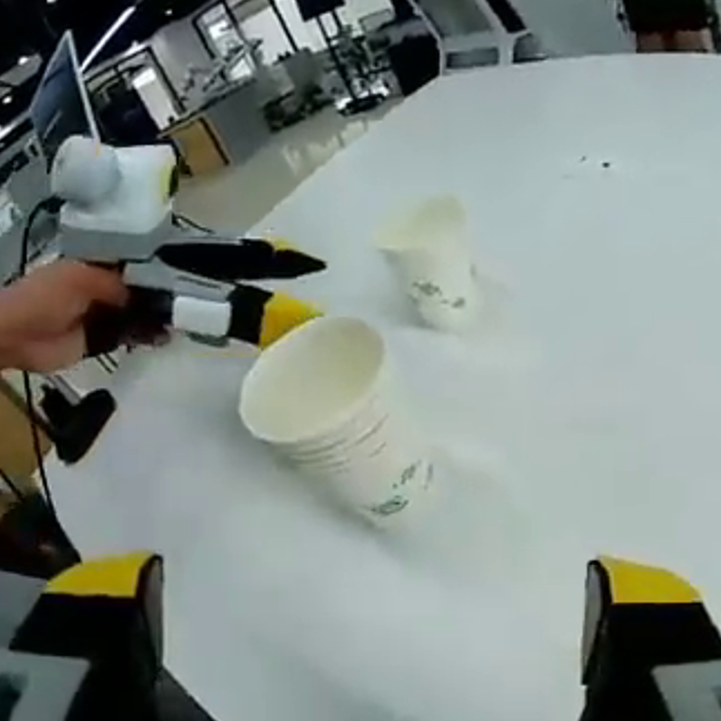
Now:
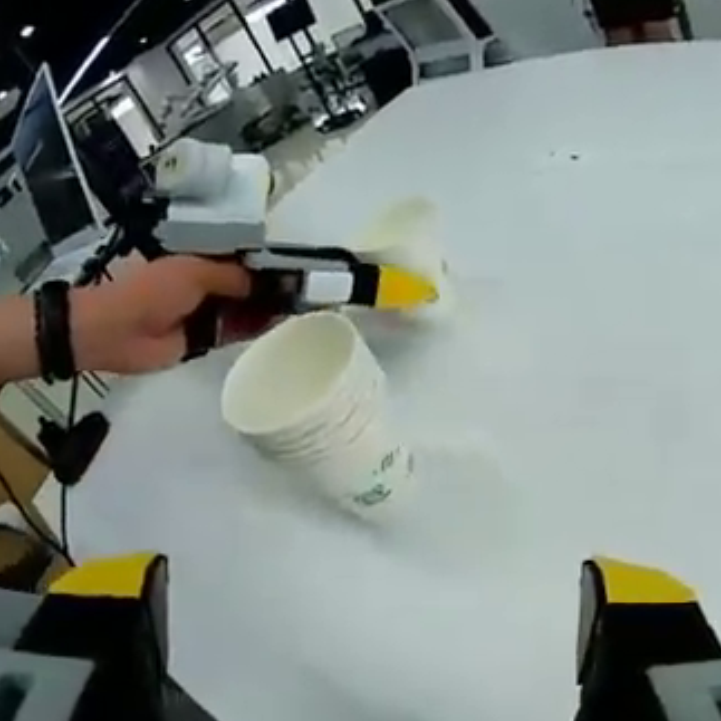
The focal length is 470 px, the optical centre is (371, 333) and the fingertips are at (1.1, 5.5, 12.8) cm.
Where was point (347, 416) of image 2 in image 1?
[371, 430]
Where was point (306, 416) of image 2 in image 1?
[330, 428]
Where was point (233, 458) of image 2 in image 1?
[243, 455]
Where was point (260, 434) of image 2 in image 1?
[279, 442]
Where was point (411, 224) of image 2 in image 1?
[439, 225]
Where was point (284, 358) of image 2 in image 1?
[309, 363]
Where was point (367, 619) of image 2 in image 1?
[375, 628]
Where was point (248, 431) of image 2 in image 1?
[268, 439]
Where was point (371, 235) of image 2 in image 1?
[399, 234]
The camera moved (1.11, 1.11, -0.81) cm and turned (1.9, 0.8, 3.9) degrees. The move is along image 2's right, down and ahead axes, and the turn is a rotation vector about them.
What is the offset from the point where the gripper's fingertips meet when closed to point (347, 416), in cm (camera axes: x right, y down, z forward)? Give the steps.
Match in image 1: (371, 430)
Lens distortion: small
With the camera's turn undone = (371, 430) rotated by (-1.9, -0.8, -3.9) degrees = (372, 446)
Parallax in y = 446 - 416 = 30 px
Pixels from centre = 446 - 333 = 113 px
Depth = (focal length · move down - pixels from centre · move ahead) / parallax = (470 · 1.11 - 113 · (-0.81)) / 30 = (521.7 - (-91.53)) / 30 = 613.23 / 30 = 20.4 cm
Right of the camera = (x - centre x) · depth / focal length = (347 - 371) · 20.4 / 470 = -1.0 cm
Down from the camera = (y - centre y) · depth / focal length = (416 - 333) · 20.4 / 470 = 3.6 cm
From the fingertips = (right, down, depth) - fingertips = (-1.0, 3.6, 20.4) - (1.1, 5.5, 12.8) = (-2.1, -1.9, 7.6) cm
Between the fingers? no
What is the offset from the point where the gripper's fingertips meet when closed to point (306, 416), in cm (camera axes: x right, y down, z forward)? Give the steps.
Match in image 1: (330, 428)
Lens distortion: small
With the camera's turn undone = (330, 428) rotated by (-1.9, -0.8, -3.9) degrees = (330, 447)
Parallax in y = 447 - 416 = 31 px
Pixels from centre = 447 - 333 = 114 px
Depth = (focal length · move down - pixels from centre · move ahead) / parallax = (470 · 1.11 - 114 · (-0.81)) / 31 = (521.7 - (-92.34)) / 31 = 614.04 / 31 = 19.8 cm
Right of the camera = (x - centre x) · depth / focal length = (306 - 371) · 19.8 / 470 = -2.7 cm
Down from the camera = (y - centre y) · depth / focal length = (416 - 333) · 19.8 / 470 = 3.5 cm
From the fingertips = (right, down, depth) - fingertips = (-2.7, 3.5, 19.8) - (1.1, 5.5, 12.8) = (-3.8, -2.0, 7.0) cm
Between the fingers? no
